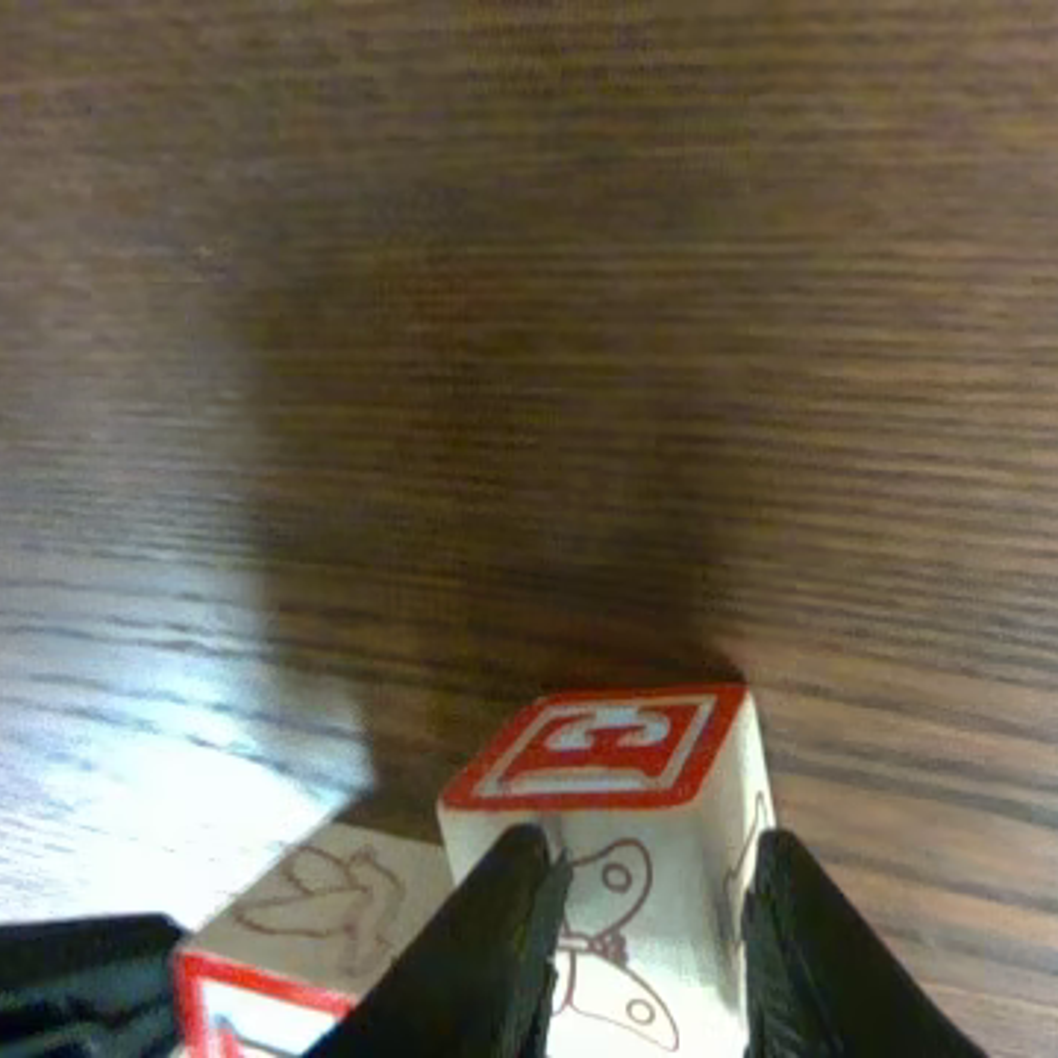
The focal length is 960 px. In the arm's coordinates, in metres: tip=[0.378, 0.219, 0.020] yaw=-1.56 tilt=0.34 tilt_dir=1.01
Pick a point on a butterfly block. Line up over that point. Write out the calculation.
Butterfly block: at (627, 768)
Where the gripper would land: (645, 876)
Error right in the picture ≈ -0.005 m
Error up in the picture ≈ 0.007 m
Picture right, in the arm's axes = (cos(yaw), sin(yaw)) = (cos(-1.56), sin(-1.56)) = (0.011, -1.000)
Picture up, in the arm's axes = (-sin(yaw), cos(yaw)) = (1.000, 0.011)
Move = error right · picture right + error up · picture up = -0.005 · (0.011, -1.000) + 0.007 · (1.000, 0.011) = (0.007, 0.005) m
Target = tip + move = (0.378, 0.219) + (0.007, 0.005) = (0.385, 0.224) m
Distance to move = √(0.007² + 0.005²) = 0.009 m
Lined up already (within 0.02 m)? 0.009 < 0.02, so yes
